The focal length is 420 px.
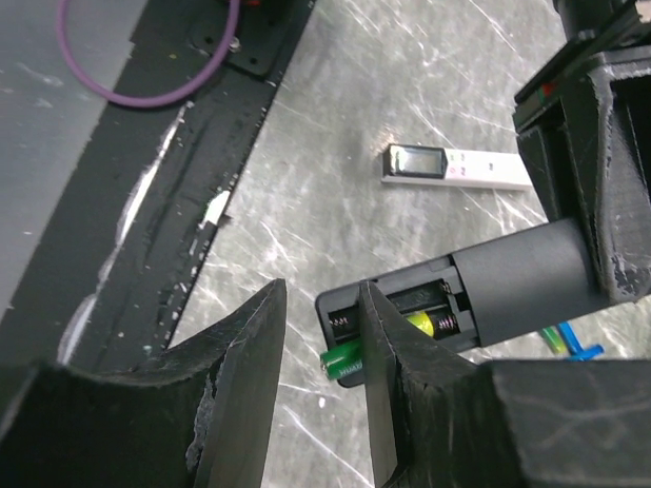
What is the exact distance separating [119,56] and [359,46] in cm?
20.9

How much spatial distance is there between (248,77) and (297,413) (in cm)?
29.2

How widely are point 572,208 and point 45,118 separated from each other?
0.37 meters

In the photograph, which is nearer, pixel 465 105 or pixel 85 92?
pixel 85 92

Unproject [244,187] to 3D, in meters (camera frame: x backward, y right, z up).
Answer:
(-0.356, -0.069, 0.049)

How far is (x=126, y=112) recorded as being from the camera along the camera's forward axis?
339 millimetres

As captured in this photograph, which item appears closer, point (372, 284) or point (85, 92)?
point (372, 284)

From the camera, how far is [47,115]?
1.077ft

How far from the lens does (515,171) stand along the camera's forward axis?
0.38 m

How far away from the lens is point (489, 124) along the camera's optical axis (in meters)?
0.40

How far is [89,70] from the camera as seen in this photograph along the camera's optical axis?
33.7 centimetres

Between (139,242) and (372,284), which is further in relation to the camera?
(139,242)

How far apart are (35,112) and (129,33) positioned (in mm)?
98

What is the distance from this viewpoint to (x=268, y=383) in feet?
0.39

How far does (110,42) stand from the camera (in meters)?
0.34

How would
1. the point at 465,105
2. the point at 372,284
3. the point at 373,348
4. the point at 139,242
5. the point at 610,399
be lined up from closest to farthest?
the point at 610,399 < the point at 373,348 < the point at 372,284 < the point at 139,242 < the point at 465,105

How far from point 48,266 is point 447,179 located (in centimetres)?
33.1

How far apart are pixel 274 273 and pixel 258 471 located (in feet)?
0.82

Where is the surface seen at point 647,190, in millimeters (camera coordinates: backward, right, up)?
(-148, 118, 20)

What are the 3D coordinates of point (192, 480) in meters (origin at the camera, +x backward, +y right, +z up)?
(-0.068, -0.022, -0.039)

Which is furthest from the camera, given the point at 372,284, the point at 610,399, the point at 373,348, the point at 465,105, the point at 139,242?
the point at 465,105

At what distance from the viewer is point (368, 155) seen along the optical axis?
0.38 meters

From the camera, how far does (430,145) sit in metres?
0.39
